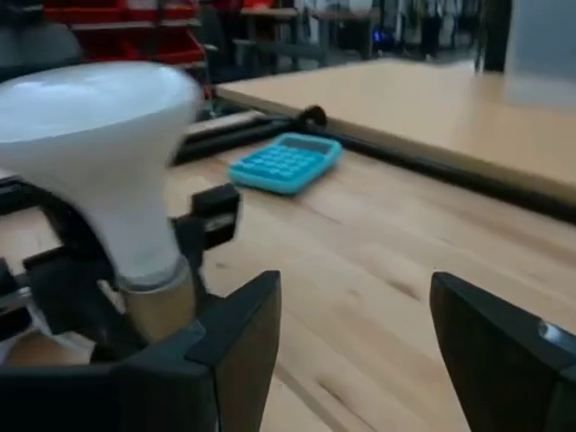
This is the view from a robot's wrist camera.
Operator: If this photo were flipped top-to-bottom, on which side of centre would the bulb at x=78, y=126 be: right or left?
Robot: Left.
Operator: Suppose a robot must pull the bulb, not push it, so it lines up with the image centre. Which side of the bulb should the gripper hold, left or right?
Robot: Right.
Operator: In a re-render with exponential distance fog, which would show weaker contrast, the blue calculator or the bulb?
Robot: The blue calculator.
